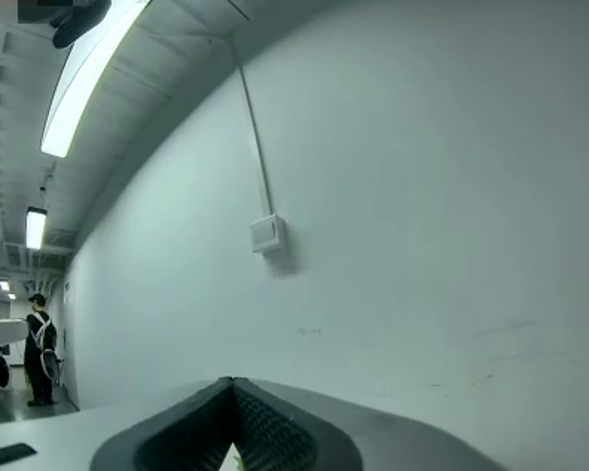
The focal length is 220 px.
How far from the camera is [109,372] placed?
1.10 m

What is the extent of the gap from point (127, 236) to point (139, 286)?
439 millimetres

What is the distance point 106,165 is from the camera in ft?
5.54

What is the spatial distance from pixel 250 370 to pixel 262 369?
46 mm

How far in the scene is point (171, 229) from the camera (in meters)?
0.95

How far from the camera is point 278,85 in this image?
803 mm

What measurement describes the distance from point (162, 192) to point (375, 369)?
120.2cm

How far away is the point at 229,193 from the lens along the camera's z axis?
0.80 metres

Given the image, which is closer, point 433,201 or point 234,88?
point 433,201

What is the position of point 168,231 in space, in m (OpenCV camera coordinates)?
(-0.589, -0.036, 0.963)

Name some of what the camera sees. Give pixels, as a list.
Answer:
- person [42, 343]

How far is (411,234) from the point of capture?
497 millimetres

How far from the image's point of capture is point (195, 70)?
4.026ft

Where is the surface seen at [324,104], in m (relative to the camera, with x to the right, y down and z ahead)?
(0.107, -0.403, 0.683)

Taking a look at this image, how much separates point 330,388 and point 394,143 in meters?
0.61

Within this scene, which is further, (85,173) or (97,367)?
(85,173)

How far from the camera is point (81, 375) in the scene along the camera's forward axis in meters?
1.53
